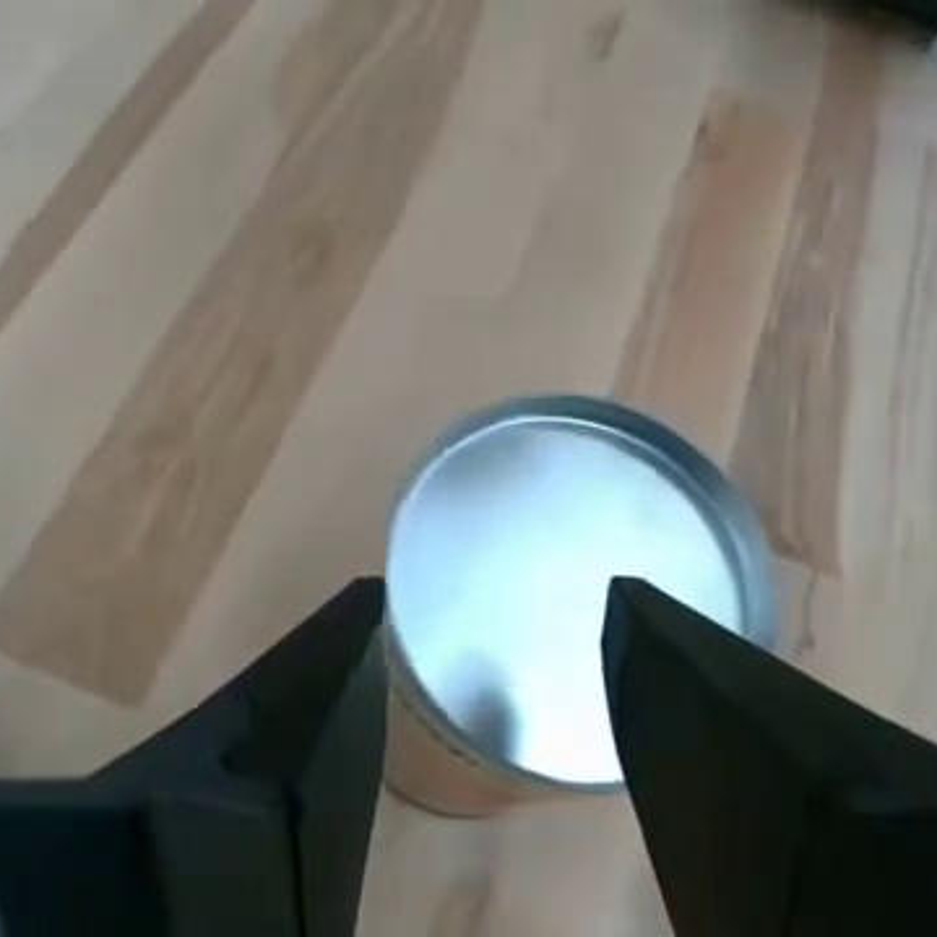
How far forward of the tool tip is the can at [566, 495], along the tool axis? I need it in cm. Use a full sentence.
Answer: The can at [566, 495] lies ahead of the gripper tips, along the gripper axis, by 4.2 cm.
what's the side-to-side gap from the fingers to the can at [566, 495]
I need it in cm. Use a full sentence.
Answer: The horizontal offset in the image from the tool tip to the can at [566, 495] is 1.6 cm right.
